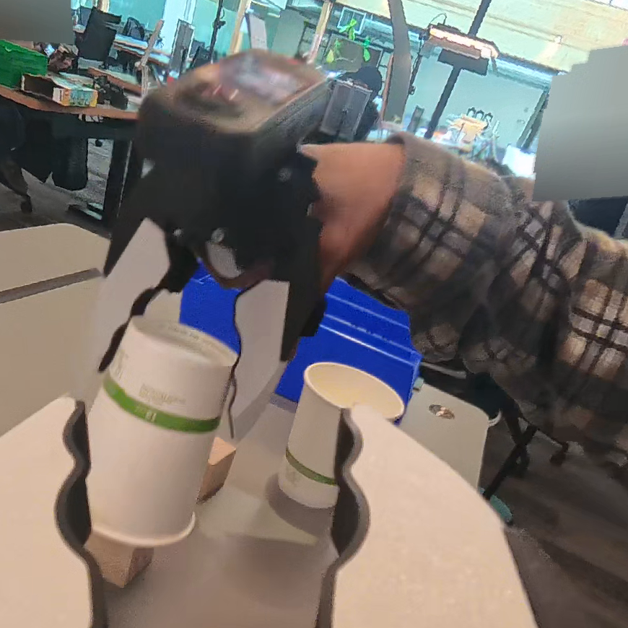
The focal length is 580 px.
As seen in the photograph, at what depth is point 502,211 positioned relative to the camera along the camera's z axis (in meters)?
0.370

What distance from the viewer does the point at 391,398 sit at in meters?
0.515

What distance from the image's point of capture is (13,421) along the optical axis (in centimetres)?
46.2

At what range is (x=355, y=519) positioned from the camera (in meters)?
0.093

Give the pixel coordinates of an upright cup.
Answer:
(321, 438)

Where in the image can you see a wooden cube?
(123, 562)

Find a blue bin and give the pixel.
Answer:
(359,333)

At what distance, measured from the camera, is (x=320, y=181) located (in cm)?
32.6

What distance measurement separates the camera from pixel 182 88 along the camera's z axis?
22.5 centimetres

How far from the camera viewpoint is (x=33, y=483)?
3.40 inches
